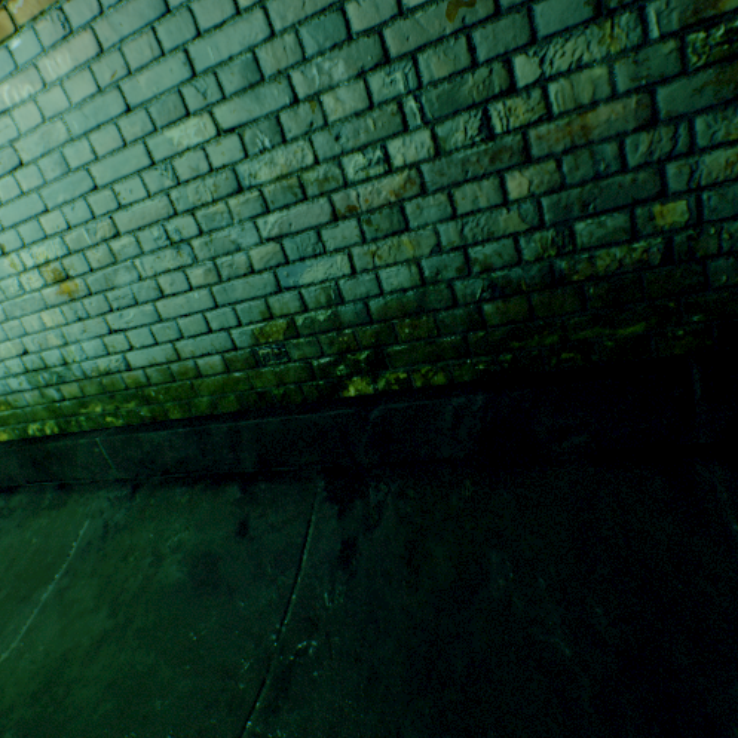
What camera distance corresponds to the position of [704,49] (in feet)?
3.33

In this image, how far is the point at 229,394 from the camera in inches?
82.7

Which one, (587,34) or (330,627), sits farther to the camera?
(330,627)

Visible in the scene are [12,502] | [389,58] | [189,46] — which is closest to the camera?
[389,58]

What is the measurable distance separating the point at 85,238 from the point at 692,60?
2.16 meters

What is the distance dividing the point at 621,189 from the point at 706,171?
0.20 meters

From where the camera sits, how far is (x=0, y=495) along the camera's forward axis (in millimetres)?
2822

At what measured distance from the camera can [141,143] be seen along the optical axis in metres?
1.69

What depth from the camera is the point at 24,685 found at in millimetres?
1846

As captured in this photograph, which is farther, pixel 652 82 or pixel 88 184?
pixel 88 184

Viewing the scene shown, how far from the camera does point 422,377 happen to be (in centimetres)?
171

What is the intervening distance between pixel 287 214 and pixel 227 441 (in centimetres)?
100

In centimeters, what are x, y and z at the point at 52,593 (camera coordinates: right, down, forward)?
(-132, 93, 215)

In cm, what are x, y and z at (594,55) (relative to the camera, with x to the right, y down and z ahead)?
(56, -78, 109)

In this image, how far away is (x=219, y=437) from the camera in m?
2.08

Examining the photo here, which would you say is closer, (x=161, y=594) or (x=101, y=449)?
(x=161, y=594)

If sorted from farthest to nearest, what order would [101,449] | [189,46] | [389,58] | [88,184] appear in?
[101,449], [88,184], [189,46], [389,58]

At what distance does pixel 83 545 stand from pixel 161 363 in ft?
2.90

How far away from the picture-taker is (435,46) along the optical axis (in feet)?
3.98

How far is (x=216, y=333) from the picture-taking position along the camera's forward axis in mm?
1970

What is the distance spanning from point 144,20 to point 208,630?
78.2 inches

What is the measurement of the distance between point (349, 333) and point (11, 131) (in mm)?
1552

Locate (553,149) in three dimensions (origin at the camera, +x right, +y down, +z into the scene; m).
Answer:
(0.50, -0.60, 1.22)
